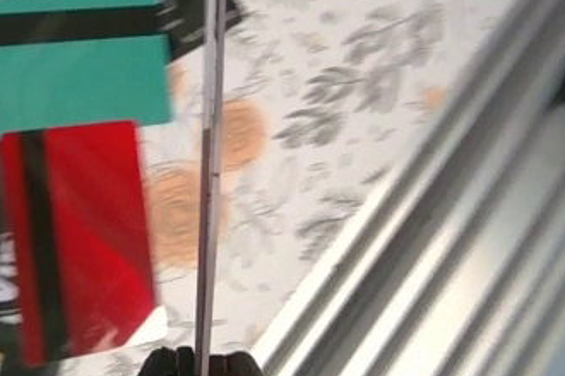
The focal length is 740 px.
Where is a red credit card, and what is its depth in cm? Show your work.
Location: (72, 164)
Opposite edges: (65, 127), (92, 351)
Size in the image = √((92 - 65)² + (351 - 127)²) = 226 px
True size ≈ 8.5 cm
Distance from the camera = focal length · true size / size in the image = 740 · 8.5 / 226 = 27.8 cm
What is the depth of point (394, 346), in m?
0.325
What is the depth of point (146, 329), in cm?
28.6
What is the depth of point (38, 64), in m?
0.279
